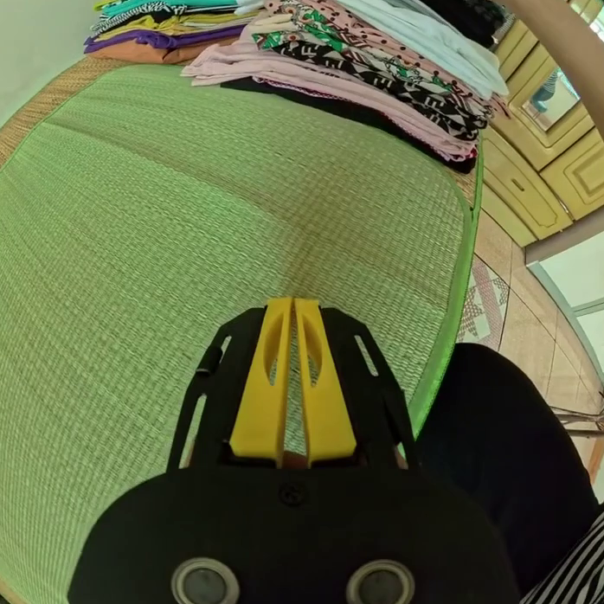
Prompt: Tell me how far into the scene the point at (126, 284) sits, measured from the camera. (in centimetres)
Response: 15.4 cm

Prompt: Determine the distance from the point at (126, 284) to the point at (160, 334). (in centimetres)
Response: 4.9 cm

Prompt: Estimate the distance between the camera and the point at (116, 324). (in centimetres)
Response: 15.0 cm

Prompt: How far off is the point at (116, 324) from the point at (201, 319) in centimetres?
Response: 7.1 cm

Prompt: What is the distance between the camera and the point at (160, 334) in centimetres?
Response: 15.3 cm

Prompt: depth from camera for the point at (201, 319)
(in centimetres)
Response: 15.7 cm

